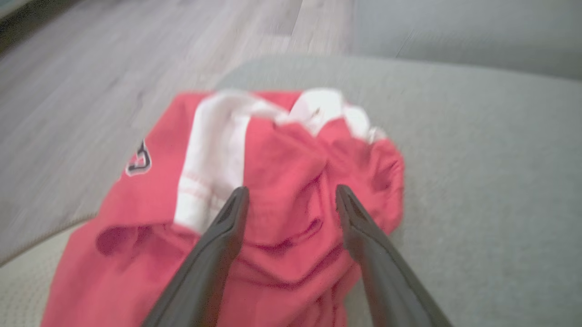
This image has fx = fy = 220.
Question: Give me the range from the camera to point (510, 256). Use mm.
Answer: 126

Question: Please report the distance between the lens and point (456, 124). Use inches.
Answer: 7.4

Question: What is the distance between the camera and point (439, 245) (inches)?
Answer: 5.2

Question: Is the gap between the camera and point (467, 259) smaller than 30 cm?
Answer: yes

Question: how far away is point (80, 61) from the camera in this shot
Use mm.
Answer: 1021

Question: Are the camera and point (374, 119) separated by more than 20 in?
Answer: no

